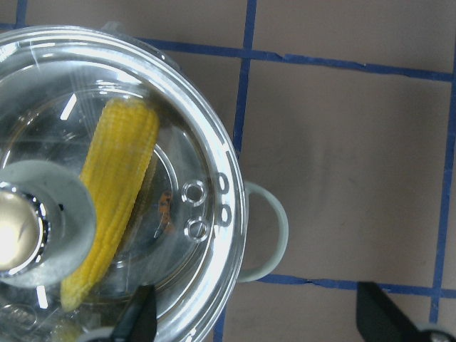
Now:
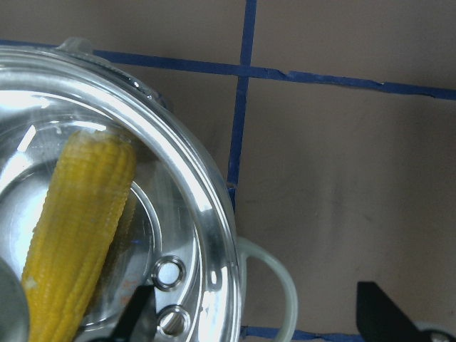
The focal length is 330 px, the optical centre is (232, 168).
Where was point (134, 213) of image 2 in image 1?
[155, 172]
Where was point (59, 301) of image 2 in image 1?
[100, 233]
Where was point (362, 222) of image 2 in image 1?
[347, 183]
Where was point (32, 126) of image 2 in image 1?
[73, 95]
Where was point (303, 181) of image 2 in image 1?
[297, 148]
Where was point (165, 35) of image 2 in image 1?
[180, 23]
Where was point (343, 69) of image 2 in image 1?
[331, 53]
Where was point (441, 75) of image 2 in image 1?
[415, 58]
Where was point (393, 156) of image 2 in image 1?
[374, 127]
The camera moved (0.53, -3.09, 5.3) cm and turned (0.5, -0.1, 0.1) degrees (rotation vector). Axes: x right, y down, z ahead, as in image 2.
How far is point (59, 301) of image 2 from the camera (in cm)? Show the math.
Same point in image 1: (100, 233)
Lens distortion: small
Corrected for the turn = (100, 233) rotated by (-0.5, 0.1, -0.1) degrees = (101, 236)
Parallax in y = 236 - 301 = -65 px
Pixels from centre = 236 - 168 = 68 px
Depth = (focal length * move down - pixels from centre * move ahead) / parallax = (330 * (-3.09) - 68 * 5.3) / (-65) = (-1019.7 - 360.4) / (-65) = -1380.1 / (-65) = 21.2 cm
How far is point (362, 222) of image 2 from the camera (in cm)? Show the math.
Same point in image 1: (347, 183)
Lens distortion: small
Corrected for the turn = (347, 183) rotated by (-0.5, 0.1, -0.1) degrees = (348, 186)
Parallax in y = 186 - 222 = -36 px
Pixels from centre = 186 - 168 = 18 px
Depth = (focal length * move down - pixels from centre * move ahead) / parallax = (330 * (-3.09) - 18 * 5.3) / (-36) = (-1019.7 - 95.4) / (-36) = -1115.1 / (-36) = 31.0 cm
